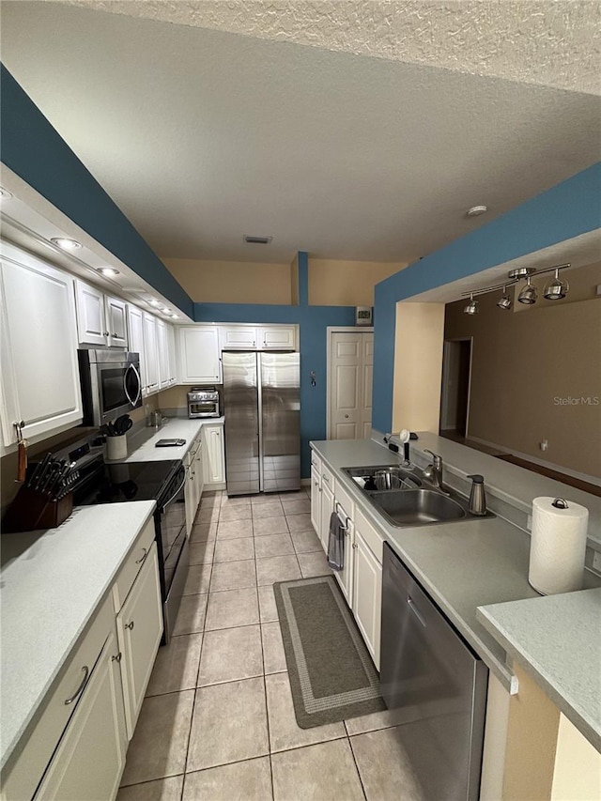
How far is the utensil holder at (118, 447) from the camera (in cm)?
255.1
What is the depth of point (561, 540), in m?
1.01
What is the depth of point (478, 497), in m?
1.64
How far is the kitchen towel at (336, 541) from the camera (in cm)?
215.4
